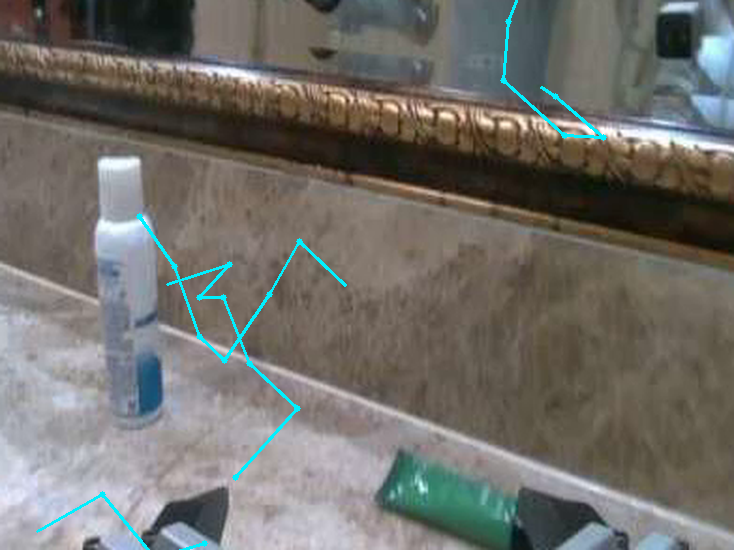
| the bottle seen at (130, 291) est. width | 3.7 centimeters |
